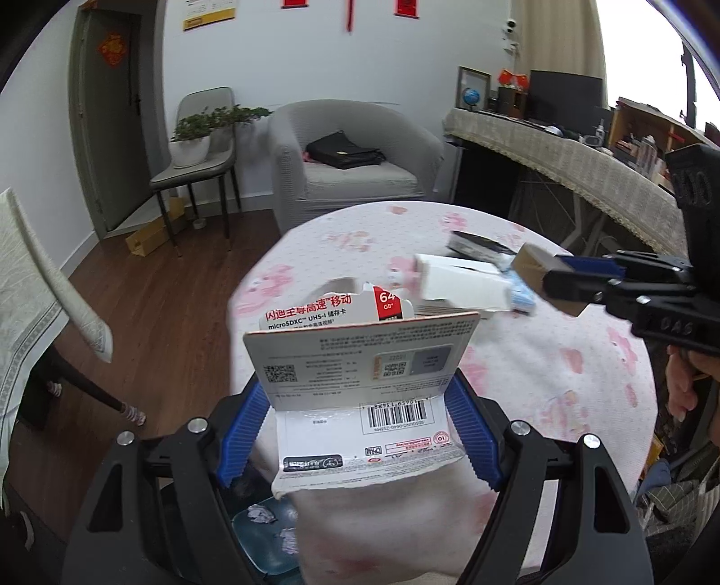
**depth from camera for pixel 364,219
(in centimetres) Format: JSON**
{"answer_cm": 37.2}

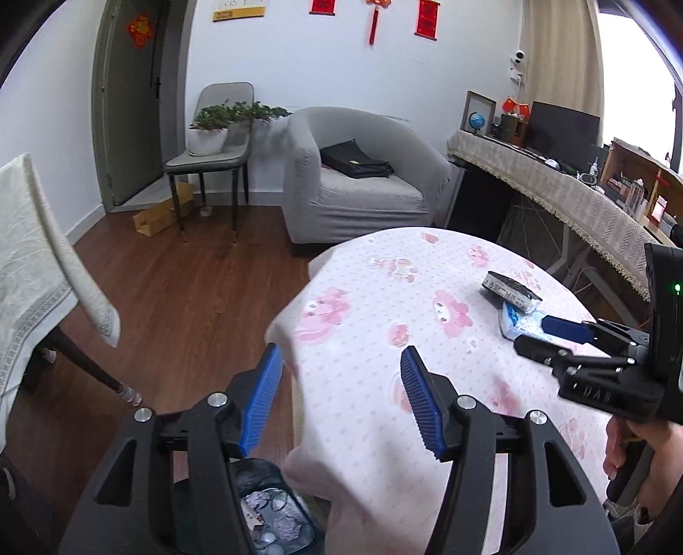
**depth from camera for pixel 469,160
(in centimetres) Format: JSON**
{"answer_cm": 131.2}

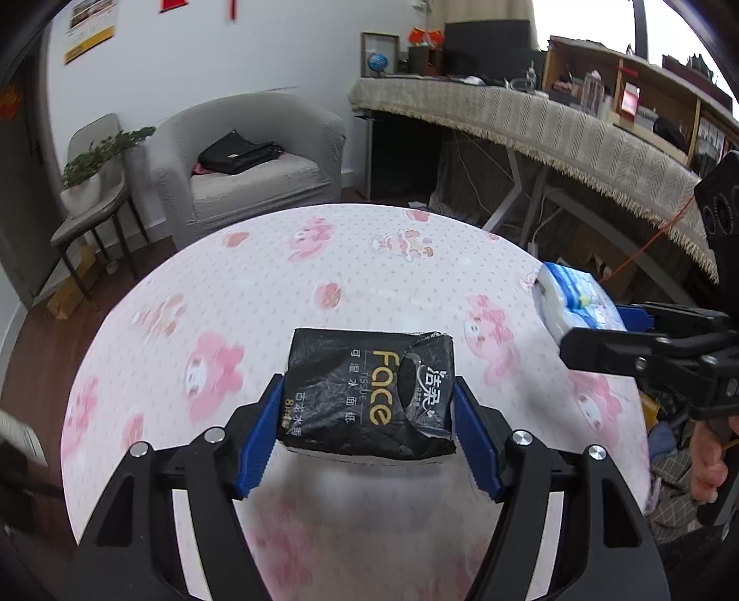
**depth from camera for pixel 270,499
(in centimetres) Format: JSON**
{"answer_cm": 11.6}

